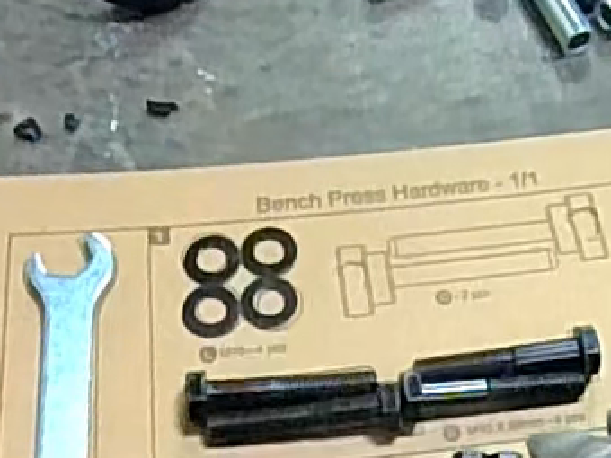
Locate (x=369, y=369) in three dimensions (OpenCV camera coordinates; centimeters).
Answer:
(2.1, 4.6, 33.8)

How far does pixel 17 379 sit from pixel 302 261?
0.10m

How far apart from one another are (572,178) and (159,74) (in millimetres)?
184

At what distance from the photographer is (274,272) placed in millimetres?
365

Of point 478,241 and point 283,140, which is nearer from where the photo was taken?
point 478,241

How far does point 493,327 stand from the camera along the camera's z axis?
0.35 meters

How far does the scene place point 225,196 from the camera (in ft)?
1.26

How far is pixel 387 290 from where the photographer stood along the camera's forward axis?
1.187 ft

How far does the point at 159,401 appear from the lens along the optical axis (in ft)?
1.11

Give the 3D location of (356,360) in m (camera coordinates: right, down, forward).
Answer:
(0.017, 0.044, 0.348)

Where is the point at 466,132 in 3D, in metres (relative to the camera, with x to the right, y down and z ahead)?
(0.067, -0.041, 0.430)

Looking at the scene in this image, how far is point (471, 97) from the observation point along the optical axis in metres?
0.44

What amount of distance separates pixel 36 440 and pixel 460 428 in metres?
0.13

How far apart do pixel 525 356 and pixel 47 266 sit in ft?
0.54

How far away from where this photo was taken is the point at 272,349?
0.35m

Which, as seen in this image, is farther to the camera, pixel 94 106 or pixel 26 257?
pixel 94 106

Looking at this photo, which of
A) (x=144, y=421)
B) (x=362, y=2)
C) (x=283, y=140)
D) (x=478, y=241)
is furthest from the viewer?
(x=362, y=2)

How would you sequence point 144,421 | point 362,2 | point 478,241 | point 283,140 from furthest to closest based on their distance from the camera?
point 362,2
point 283,140
point 478,241
point 144,421

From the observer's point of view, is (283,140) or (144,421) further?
(283,140)

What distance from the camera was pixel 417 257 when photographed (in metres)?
0.37

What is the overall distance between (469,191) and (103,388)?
0.15 metres

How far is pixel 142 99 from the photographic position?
444 millimetres

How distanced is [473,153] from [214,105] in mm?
118
